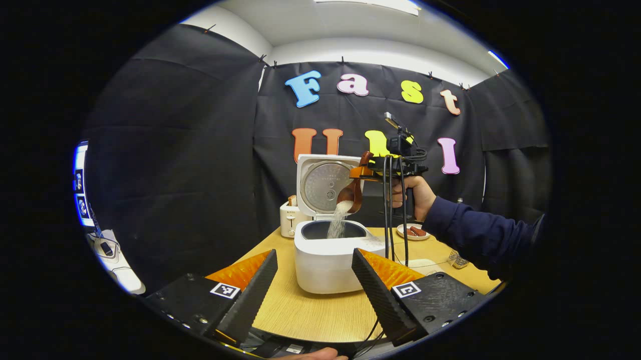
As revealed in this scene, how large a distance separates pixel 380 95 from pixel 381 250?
107.8 cm

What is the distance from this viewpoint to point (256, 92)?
85.6 centimetres

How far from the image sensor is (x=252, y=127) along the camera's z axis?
2.920 feet

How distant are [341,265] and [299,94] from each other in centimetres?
109.0

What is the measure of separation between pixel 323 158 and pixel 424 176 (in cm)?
77.9

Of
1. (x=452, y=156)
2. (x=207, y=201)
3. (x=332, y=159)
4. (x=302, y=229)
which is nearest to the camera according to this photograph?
(x=302, y=229)

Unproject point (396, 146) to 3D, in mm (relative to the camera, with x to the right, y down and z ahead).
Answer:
(171, -92, 321)

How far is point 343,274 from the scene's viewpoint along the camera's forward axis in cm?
28.3

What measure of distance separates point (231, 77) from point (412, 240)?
1458 mm

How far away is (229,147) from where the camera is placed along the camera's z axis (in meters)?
0.78

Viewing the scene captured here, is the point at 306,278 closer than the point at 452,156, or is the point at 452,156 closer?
the point at 306,278

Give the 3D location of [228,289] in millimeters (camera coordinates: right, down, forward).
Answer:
(-55, 72, 61)

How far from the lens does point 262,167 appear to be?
0.95 meters

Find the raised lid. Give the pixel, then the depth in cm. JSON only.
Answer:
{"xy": [325, 185], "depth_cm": 51.1}

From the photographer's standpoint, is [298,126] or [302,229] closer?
[302,229]

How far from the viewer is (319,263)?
27.5 cm

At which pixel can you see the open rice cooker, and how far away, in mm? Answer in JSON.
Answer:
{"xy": [328, 262], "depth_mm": 275}

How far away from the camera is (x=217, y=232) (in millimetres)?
736

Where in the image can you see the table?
(310, 315)

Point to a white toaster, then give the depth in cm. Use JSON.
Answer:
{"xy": [289, 219], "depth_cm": 65.5}

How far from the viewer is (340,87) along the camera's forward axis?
0.90 m

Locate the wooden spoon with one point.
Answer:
(352, 192)
